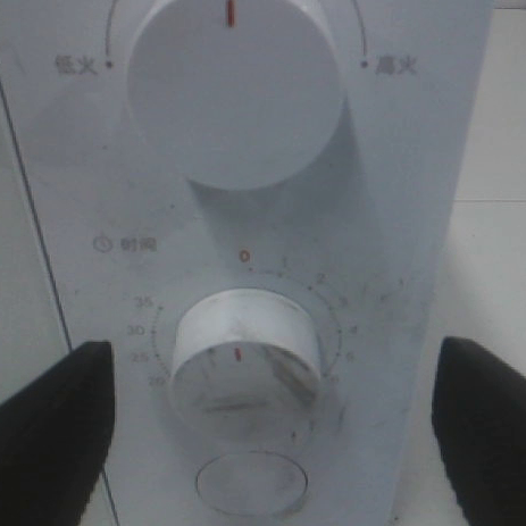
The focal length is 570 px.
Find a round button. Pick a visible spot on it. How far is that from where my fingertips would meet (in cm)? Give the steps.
Where the fingertips would meet: at (275, 379), depth: about 12.0 cm
Round button: at (235, 90), depth: about 9.5 cm
Forward = object depth - fingertip depth = 9.5 - 12.0 = -2.5 cm
Right of the fingertips: about -0.7 cm
Down from the fingertips: about -5.5 cm
Straight-line distance = sqrt(forward^2 + right^2 + down^2) = sqrt((-2.5)^2 + (-0.7)^2 + (-5.5)^2) = 6.1 cm
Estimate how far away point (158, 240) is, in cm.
13.0
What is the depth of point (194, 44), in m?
0.091
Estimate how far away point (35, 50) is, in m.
0.107
